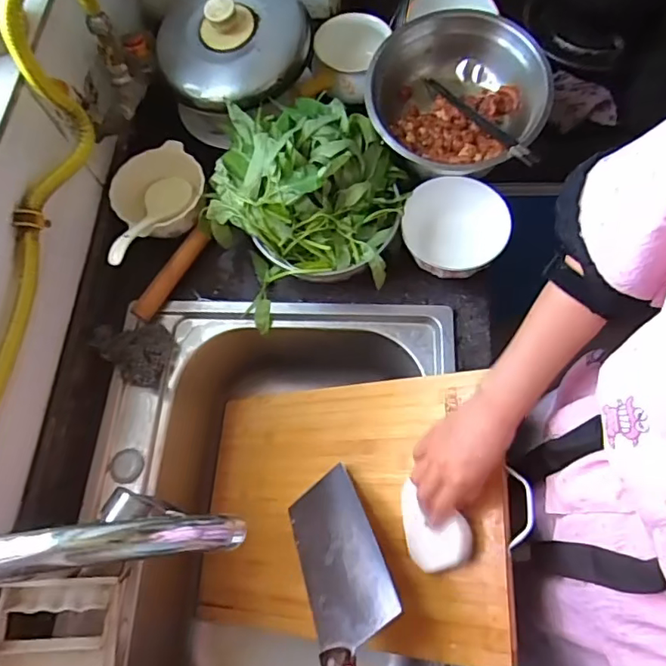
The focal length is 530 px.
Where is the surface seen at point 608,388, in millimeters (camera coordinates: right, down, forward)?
(186, 37, 354)

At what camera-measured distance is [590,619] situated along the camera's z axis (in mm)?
493

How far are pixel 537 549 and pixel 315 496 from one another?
10.23 inches

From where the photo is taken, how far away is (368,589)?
0.527 metres

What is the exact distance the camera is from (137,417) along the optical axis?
680 millimetres

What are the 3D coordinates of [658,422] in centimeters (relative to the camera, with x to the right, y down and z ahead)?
(19.0, 5.2, 30.5)

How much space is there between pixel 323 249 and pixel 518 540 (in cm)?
38.3

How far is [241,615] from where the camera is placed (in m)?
0.695

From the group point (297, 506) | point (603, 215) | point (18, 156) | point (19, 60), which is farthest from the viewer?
point (18, 156)

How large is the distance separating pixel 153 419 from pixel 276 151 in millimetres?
362

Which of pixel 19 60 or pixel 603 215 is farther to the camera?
pixel 19 60

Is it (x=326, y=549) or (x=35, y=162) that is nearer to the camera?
(x=326, y=549)

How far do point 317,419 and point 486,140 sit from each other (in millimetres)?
432

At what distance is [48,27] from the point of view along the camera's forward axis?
62.8 centimetres

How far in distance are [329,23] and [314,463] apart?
667 mm

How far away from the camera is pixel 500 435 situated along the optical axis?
0.512m

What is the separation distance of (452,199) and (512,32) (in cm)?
22.6

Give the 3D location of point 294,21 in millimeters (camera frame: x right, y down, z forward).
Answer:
(-55, -449, 746)

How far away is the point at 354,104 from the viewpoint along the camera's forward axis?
32.21 inches

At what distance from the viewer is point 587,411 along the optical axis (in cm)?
47.9

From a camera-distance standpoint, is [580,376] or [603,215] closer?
[603,215]

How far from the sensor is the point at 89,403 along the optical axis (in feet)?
2.224

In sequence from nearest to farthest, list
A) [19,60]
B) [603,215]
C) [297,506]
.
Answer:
1. [603,215]
2. [19,60]
3. [297,506]
